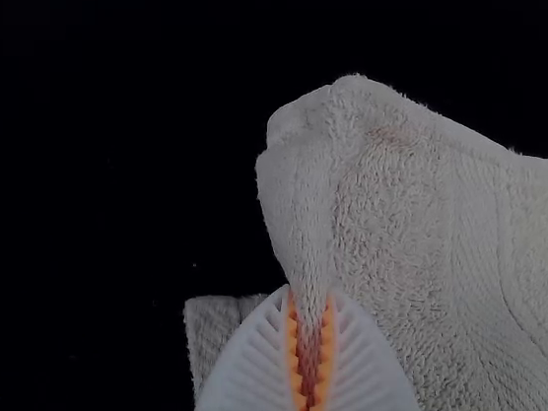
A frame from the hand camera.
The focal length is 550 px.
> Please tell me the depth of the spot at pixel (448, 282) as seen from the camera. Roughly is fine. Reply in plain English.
About 150 mm from the camera.
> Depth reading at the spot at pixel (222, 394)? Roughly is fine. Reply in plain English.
I'd say 95 mm.
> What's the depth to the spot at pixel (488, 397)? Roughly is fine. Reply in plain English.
Approximately 137 mm.
